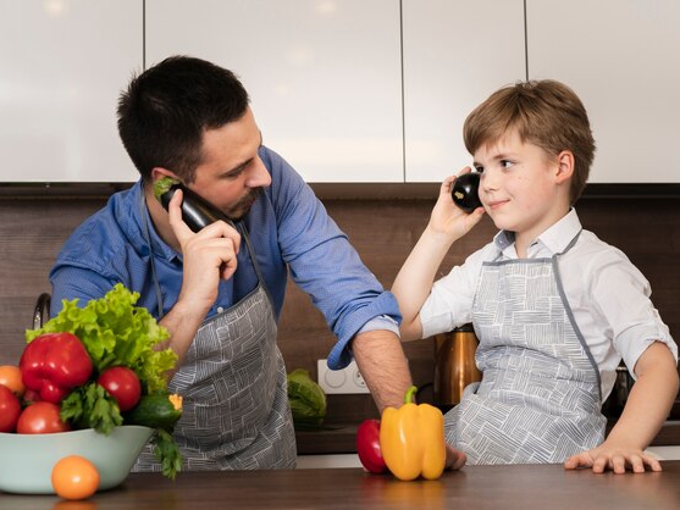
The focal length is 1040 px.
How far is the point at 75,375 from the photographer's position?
1.10 metres

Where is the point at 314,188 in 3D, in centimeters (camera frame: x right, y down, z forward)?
(-7, -17, 273)

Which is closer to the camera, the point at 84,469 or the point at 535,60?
the point at 84,469

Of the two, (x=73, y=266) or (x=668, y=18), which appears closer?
(x=73, y=266)

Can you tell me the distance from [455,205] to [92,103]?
1027 millimetres

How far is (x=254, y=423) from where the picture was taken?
1.99 m

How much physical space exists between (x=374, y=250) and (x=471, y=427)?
1226mm

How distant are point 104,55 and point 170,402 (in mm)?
1588

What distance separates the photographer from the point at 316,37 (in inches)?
103

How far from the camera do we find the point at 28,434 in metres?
1.11

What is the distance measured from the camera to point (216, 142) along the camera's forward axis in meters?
1.73

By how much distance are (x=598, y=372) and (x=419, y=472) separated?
24.0 inches

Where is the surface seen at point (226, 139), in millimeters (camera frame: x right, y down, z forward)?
(-189, -192, 1727)

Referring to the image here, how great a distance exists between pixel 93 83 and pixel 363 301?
45.9 inches

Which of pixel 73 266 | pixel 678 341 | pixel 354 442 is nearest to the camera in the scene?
pixel 73 266

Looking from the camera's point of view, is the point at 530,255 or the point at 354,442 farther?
the point at 354,442

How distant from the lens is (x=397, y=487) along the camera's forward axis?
1.23 meters

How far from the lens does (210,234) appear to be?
5.22ft

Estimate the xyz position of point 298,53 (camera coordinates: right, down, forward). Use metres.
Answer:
(-0.10, -0.51, 2.62)

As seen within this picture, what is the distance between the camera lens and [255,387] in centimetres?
197

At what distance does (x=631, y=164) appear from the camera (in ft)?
8.70

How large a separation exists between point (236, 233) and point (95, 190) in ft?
4.17

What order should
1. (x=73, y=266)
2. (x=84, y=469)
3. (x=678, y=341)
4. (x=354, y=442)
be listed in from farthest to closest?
(x=678, y=341) > (x=354, y=442) > (x=73, y=266) > (x=84, y=469)
